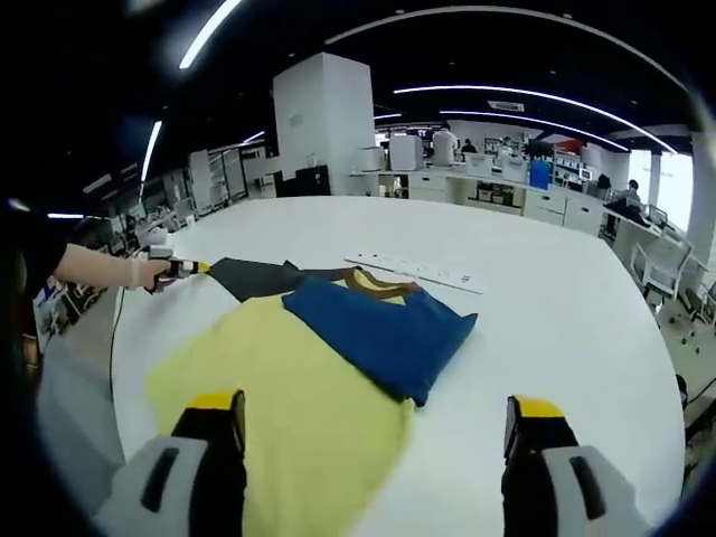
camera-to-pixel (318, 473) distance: 15 cm
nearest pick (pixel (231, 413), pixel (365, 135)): pixel (231, 413)
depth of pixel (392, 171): 229 cm
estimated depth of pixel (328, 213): 90 cm
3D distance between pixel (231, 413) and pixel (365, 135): 356 cm
